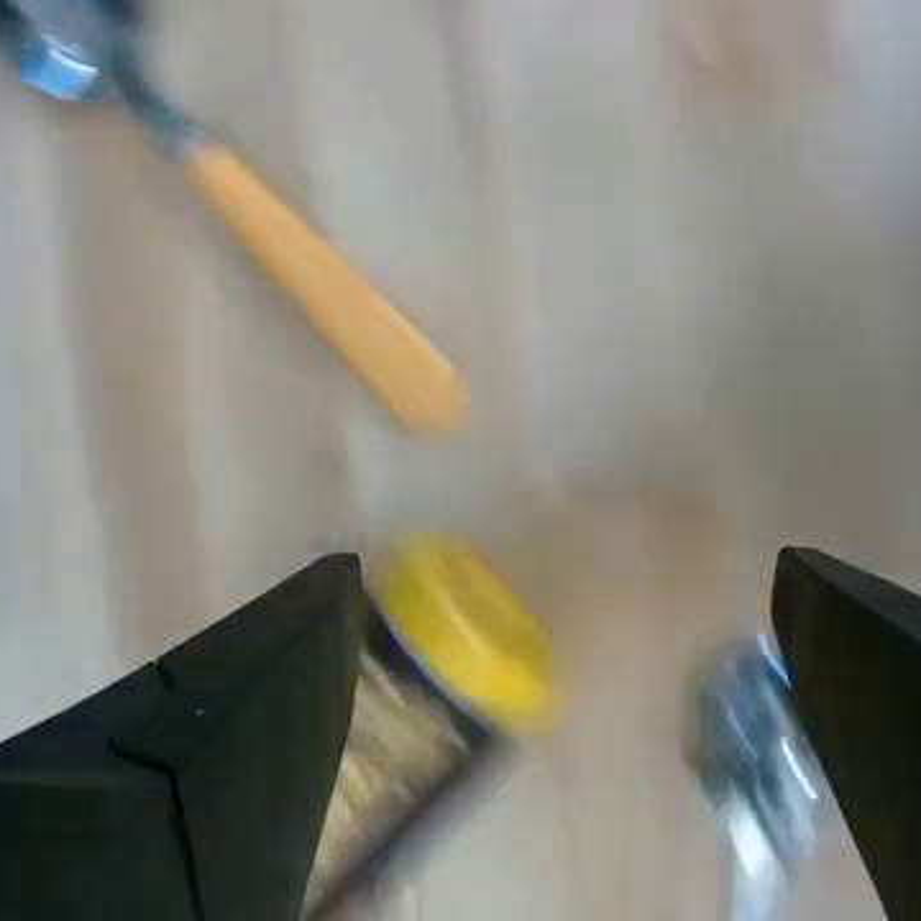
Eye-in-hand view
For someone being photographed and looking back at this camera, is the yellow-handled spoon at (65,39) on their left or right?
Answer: Right.
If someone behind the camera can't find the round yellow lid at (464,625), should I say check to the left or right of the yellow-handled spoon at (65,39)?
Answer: Right.
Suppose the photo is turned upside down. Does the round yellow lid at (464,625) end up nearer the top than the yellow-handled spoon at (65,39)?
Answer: Yes.
